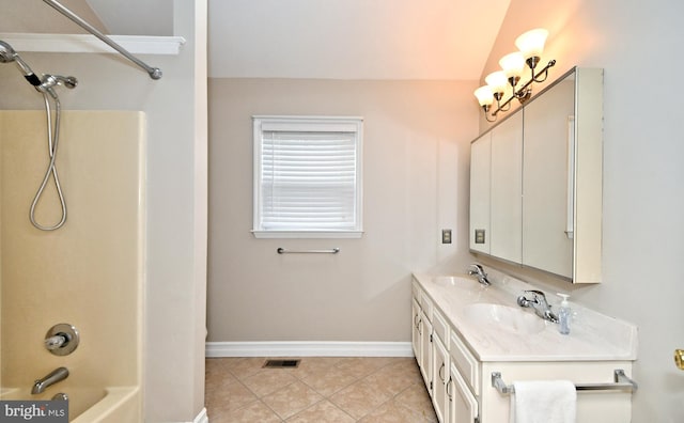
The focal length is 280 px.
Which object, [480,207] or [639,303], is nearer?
[639,303]

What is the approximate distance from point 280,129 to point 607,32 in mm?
2128

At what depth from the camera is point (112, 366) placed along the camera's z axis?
1.46 meters

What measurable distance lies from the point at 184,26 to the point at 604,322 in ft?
8.26

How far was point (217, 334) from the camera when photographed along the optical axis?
255cm

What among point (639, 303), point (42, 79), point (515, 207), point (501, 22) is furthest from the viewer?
point (501, 22)

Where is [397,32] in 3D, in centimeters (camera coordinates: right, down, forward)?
(44, -142, 226)

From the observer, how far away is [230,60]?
2414mm

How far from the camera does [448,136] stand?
8.35 feet

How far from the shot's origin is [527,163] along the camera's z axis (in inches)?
66.0

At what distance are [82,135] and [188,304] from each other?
104 centimetres

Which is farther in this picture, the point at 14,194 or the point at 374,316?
the point at 374,316

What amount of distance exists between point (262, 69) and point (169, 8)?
756 millimetres

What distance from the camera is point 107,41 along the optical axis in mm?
1324

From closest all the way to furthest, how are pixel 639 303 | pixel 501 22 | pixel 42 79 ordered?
pixel 639 303 < pixel 42 79 < pixel 501 22

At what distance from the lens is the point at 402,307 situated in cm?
256

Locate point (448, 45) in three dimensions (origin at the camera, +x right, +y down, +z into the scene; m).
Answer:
(0.87, -1.35, 2.31)

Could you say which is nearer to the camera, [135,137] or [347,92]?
[135,137]

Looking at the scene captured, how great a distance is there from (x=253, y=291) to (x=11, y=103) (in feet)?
6.31

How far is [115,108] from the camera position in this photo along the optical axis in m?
1.55

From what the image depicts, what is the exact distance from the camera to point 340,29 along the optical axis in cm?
225

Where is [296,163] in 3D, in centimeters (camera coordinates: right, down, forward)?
(-41, -43, 254)

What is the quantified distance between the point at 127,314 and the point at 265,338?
1.30 metres
